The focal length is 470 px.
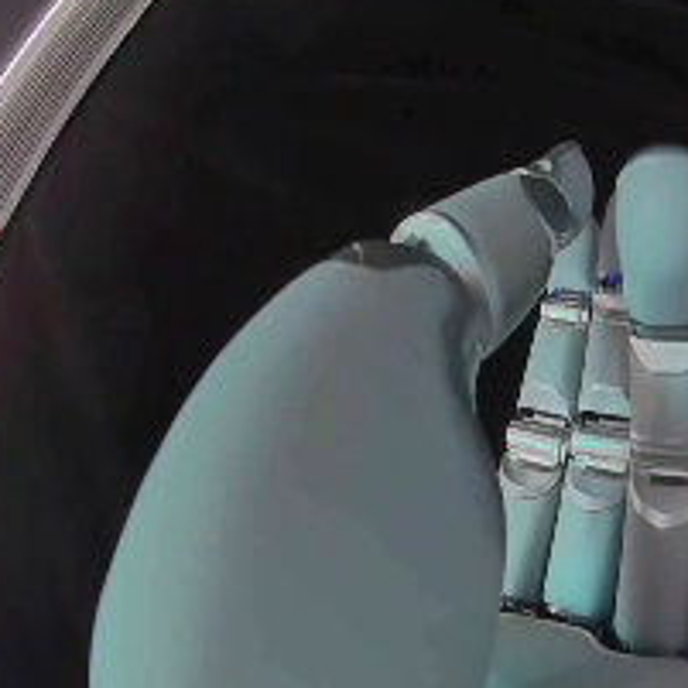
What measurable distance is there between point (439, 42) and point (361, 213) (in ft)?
1.117

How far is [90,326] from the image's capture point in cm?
90.1

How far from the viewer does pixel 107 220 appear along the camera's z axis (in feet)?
3.289

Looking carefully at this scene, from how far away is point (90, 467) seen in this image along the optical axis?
30.78 inches

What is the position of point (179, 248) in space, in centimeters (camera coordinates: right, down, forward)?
(-31.5, -14.2, 87.4)

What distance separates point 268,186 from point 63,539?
62.5 centimetres

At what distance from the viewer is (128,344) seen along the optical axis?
84.1 cm

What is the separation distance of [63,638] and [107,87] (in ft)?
3.806

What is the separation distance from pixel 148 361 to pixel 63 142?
0.826m

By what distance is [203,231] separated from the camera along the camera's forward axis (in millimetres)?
865

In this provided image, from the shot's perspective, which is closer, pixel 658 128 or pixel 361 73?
pixel 658 128

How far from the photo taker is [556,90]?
2.268ft

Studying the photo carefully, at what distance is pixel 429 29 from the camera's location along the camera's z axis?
0.842m

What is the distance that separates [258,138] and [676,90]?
0.776m

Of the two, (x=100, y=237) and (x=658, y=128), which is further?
(x=100, y=237)

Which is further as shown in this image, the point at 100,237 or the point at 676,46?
the point at 100,237

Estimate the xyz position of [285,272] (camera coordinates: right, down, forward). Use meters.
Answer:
(-0.094, -0.091, 0.754)

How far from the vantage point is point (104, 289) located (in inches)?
36.38

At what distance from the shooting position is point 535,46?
74.1cm

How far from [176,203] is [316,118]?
1.033 ft

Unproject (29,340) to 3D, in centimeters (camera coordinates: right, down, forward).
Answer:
(-72.4, -0.6, 96.9)
